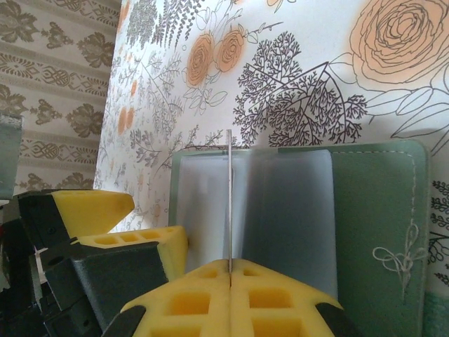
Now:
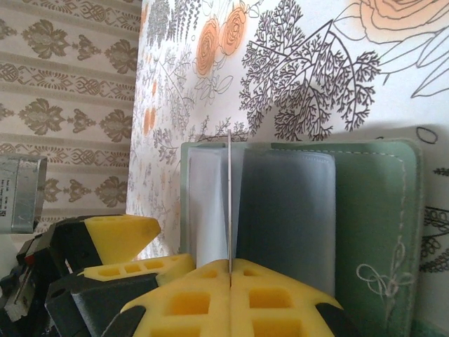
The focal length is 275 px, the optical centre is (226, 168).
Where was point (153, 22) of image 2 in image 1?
[136, 21]
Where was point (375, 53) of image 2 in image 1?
[363, 97]
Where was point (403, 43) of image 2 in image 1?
[386, 94]
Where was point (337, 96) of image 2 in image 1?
[329, 127]
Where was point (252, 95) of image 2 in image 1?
[247, 113]
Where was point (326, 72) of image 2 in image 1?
[320, 105]
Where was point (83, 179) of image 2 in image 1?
[43, 173]
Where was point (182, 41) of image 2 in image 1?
[170, 47]
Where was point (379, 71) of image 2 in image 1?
[366, 113]
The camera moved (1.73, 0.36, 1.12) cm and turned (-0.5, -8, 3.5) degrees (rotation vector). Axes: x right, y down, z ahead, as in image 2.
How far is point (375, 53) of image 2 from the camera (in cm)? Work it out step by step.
Same point in image 1: (363, 97)
Lens distortion: small
Without the rotation = (363, 97) rotated by (0.5, 8, -3.5) degrees = (410, 78)
Disparity in x = 410 - 375 = 35 px
Pixels from centre = 410 - 226 = 184 px
Depth = (focal length · move right - pixels from centre · move ahead) / disparity = (275 · 1.73 - 184 · 1.12) / 35 = (475.75 - 206.08) / 35 = 269.67 / 35 = 7.7 cm
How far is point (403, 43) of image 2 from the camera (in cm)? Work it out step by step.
Same point in image 1: (386, 94)
Lens distortion: small
Without the rotation = (386, 94) rotated by (0.5, 8, -3.5) degrees = (437, 72)
Disparity in x = 437 - 403 = 34 px
Pixels from centre = 437 - 226 = 211 px
Depth = (focal length · move right - pixels from centre · move ahead) / disparity = (275 · 1.73 - 211 · 1.12) / 34 = (475.75 - 236.32) / 34 = 239.43 / 34 = 7.0 cm
